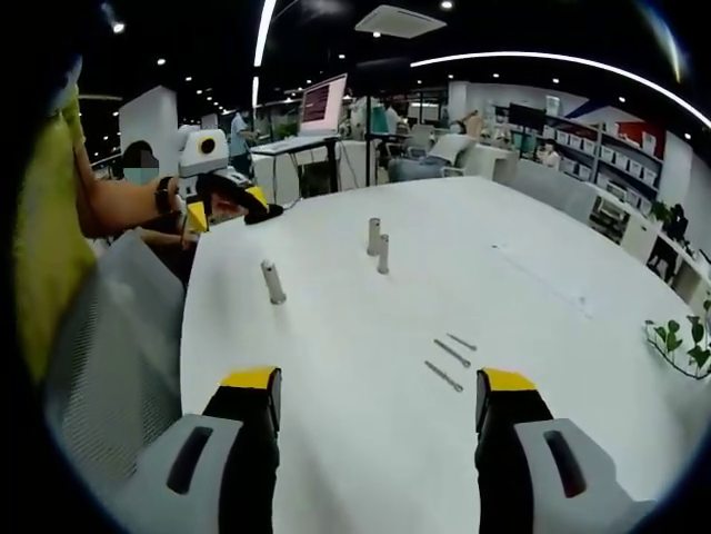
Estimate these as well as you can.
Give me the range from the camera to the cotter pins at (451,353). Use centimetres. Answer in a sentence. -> The camera is separated from the cotter pins at (451,353) by 24.5cm.
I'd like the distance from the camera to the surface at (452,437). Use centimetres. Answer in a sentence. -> The surface at (452,437) appears at a camera distance of 16.4cm.
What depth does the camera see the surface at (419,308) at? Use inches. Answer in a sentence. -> Measured from the camera, the surface at (419,308) is 12.0in away.
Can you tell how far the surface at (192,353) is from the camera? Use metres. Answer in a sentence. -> The surface at (192,353) is at a depth of 0.229m.
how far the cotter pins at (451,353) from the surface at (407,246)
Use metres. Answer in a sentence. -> Measured point to point, the cotter pins at (451,353) and the surface at (407,246) are 0.243m apart.
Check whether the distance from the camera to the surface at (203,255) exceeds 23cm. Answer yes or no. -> yes
